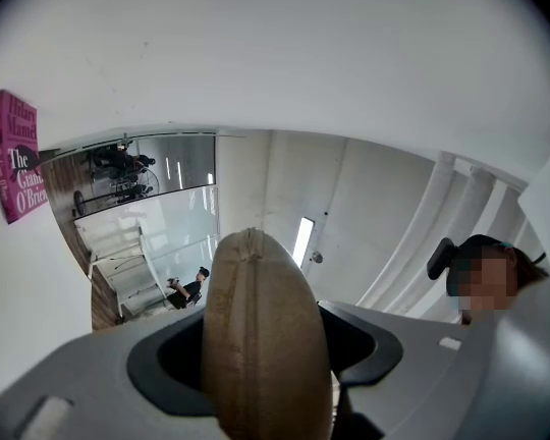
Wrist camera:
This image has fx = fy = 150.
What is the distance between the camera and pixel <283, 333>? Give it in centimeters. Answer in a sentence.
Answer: Seen from the camera, pixel <283, 333> lies at a depth of 6 cm.
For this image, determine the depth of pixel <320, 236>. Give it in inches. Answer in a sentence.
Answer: From the viewpoint of this photo, pixel <320, 236> is 112 in away.
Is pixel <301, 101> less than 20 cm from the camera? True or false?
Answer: false
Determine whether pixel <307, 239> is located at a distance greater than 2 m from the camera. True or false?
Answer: true
